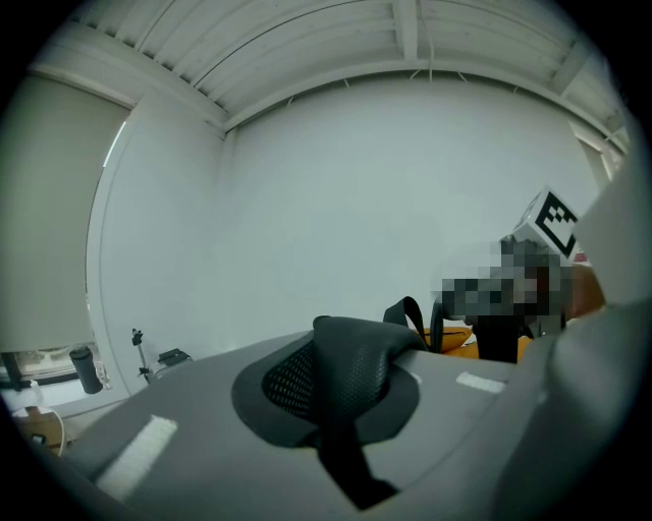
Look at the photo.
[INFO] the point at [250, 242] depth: 1209 millimetres
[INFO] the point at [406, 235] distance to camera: 842 millimetres
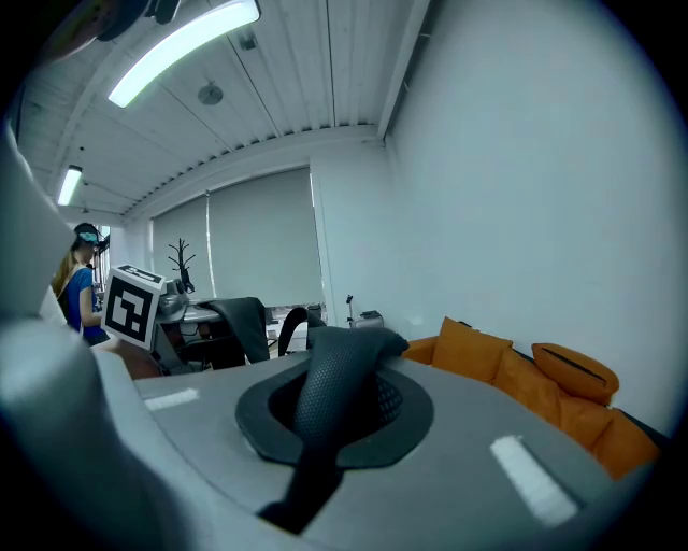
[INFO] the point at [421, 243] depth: 1582 millimetres
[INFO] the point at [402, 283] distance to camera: 1966 millimetres
